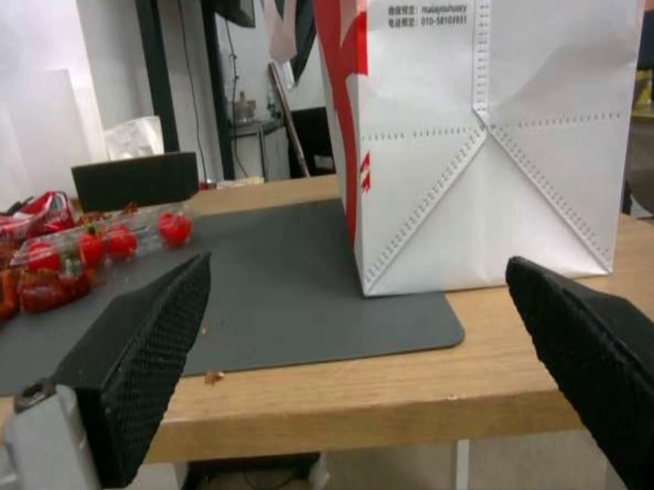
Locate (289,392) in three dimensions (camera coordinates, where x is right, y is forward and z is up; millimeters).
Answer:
(-20, 194, -61)

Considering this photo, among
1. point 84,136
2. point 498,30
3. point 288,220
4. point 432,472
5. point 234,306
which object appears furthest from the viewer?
point 432,472

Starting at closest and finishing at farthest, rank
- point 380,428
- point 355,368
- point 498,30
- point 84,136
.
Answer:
point 380,428 < point 355,368 < point 498,30 < point 84,136

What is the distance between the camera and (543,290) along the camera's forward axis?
0.324 feet

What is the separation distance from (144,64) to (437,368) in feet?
3.55

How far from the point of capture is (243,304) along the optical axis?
0.30m

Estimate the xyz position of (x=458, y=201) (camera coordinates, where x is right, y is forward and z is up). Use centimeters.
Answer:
(10.1, 26.6, 2.4)

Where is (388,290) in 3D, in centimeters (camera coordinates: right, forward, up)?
(5.0, 27.8, -2.7)

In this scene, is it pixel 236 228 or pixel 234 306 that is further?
pixel 236 228

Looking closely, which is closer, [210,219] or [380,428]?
[380,428]

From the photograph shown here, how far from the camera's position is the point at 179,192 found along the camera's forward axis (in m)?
0.76

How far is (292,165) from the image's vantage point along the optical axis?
9.928 ft

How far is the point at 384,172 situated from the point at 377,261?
5.2cm

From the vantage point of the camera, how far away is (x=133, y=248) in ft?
1.48

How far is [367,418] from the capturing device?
0.18 meters

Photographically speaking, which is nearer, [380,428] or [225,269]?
[380,428]

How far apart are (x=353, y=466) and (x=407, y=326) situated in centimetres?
105.2

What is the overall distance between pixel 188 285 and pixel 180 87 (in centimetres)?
114.4

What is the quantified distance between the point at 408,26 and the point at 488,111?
0.07 m

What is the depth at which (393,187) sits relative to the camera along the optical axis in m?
0.26

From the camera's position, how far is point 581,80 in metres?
0.25

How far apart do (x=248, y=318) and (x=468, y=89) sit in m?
0.21

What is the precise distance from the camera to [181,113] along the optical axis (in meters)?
1.10
